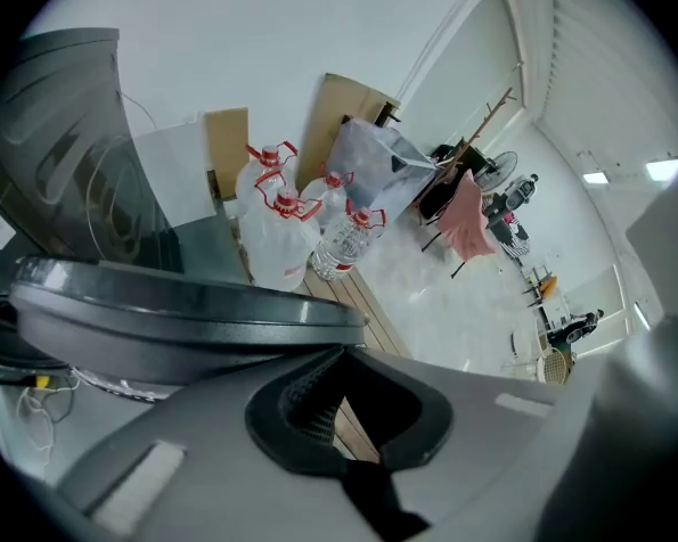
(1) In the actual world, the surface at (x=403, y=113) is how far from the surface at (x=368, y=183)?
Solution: That's roughly 104.1 cm.
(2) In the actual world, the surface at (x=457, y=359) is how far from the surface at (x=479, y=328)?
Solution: That's roughly 61.3 cm.
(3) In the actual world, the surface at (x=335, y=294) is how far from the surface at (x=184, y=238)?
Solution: That's roughly 86.3 cm.
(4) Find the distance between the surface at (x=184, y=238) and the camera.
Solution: 64.7 cm, roughly.
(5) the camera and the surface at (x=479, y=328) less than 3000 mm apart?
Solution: Yes.
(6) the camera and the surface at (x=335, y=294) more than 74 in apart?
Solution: No.
